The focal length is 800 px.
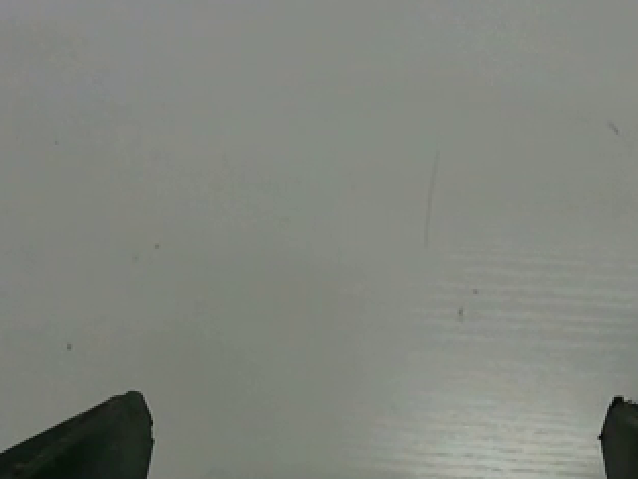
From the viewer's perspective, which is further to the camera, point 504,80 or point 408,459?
point 504,80

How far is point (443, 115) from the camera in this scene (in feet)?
0.937

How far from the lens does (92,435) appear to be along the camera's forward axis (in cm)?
12.6

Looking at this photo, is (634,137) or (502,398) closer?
(502,398)

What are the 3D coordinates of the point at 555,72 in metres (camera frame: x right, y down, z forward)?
(0.088, -0.062, 0.295)

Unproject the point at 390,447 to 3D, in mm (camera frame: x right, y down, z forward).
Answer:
(22, 65, 246)

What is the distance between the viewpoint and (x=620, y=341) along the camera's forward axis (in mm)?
262

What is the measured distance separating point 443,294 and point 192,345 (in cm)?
8.3

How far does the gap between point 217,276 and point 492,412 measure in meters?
0.099

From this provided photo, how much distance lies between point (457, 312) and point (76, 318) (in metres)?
0.121

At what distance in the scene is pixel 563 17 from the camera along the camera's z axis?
30.3cm

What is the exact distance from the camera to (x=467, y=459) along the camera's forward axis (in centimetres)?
24.6

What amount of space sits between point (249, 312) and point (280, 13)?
11.0 centimetres

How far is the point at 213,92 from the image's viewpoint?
283 mm

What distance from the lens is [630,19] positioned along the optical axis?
11.99 inches

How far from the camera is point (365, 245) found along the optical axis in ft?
0.879

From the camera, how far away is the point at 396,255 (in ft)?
0.877

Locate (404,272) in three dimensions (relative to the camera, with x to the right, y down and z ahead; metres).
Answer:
(0.029, 0.011, 0.266)

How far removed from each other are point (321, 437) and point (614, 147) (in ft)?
0.489

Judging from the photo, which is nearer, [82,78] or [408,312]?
[408,312]

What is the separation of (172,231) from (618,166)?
0.520 ft
